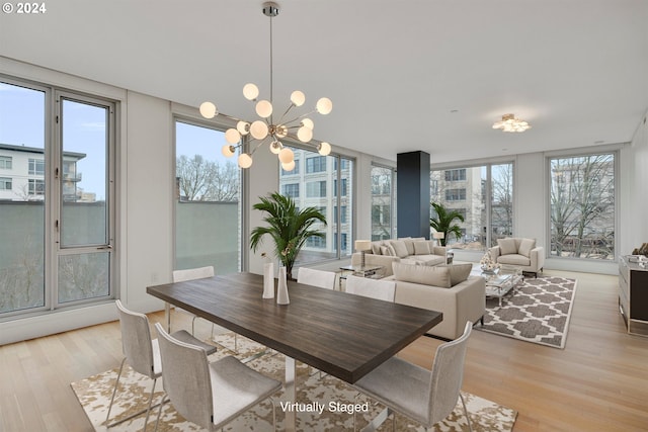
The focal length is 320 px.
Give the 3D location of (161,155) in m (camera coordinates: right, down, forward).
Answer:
(-2.12, -0.79, 4.11)

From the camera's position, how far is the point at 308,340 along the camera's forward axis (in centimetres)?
147

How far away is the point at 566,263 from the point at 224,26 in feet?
27.1

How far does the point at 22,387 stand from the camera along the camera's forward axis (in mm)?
2334

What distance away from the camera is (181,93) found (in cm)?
380

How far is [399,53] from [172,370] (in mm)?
2938

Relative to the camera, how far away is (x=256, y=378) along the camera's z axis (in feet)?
5.41

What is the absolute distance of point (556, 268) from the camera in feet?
23.8

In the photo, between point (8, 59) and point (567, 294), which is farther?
point (567, 294)

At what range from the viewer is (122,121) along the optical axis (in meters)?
3.76

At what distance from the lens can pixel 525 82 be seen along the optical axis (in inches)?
137

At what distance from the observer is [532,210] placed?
7.58 meters

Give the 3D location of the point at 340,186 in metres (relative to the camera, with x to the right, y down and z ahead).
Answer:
(0.38, -0.67, 7.19)

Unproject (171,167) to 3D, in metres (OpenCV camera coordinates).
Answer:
(-2.04, -0.65, 4.21)

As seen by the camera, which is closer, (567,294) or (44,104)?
(44,104)

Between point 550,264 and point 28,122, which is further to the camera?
point 550,264

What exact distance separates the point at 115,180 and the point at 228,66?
78.5 inches

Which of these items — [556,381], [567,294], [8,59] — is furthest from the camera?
[567,294]

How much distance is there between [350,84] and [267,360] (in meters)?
2.97

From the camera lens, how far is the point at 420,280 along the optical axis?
11.0ft

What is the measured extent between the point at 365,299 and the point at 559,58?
289 centimetres

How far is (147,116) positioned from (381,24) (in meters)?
3.08

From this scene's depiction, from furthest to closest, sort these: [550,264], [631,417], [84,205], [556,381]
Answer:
[550,264] > [84,205] > [556,381] > [631,417]
